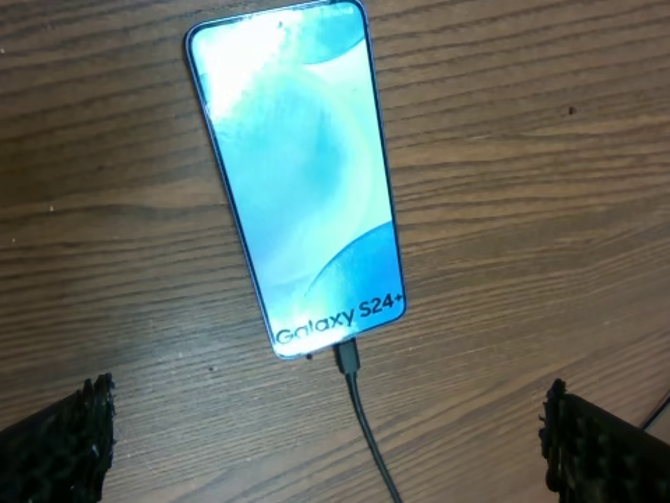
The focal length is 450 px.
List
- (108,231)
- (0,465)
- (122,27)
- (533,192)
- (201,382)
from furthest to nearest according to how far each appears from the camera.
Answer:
1. (533,192)
2. (201,382)
3. (108,231)
4. (122,27)
5. (0,465)

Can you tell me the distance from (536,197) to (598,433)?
20.7cm

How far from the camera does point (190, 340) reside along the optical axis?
0.725 feet

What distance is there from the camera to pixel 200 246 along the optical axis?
0.680ft

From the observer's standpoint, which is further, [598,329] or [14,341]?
[598,329]

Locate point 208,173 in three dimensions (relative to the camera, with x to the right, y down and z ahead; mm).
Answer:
(-55, -34, 198)

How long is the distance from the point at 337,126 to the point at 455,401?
196mm

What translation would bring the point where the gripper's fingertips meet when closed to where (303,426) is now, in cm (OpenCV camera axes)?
(-1.6, 6.7, 16.6)

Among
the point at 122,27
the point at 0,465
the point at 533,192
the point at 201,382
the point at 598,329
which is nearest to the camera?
the point at 0,465

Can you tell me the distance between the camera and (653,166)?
0.930 ft

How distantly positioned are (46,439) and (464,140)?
215mm

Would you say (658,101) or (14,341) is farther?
(658,101)

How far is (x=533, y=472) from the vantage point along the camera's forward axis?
351 millimetres

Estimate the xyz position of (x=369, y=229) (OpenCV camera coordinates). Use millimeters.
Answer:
(17, -11, 223)

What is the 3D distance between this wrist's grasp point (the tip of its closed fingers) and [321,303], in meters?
0.133

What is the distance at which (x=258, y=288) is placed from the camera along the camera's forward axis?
0.215 m

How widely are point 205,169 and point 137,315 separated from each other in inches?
2.93

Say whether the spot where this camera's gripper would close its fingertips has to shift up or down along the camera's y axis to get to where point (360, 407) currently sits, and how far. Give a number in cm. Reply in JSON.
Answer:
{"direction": "down", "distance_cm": 5.8}

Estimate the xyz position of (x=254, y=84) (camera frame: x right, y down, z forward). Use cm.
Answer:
(-3.3, -6.8, 18.4)

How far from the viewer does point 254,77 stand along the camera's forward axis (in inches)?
7.22

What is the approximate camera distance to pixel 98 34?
0.168 m

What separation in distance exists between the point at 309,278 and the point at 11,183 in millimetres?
129

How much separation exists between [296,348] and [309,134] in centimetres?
10.7

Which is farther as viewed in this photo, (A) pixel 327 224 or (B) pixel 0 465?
(A) pixel 327 224

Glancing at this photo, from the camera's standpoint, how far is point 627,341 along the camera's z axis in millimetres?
334

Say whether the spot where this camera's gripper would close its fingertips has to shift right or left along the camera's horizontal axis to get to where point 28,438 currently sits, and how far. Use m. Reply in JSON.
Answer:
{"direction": "left", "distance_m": 0.046}

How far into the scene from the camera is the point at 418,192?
23.5 centimetres
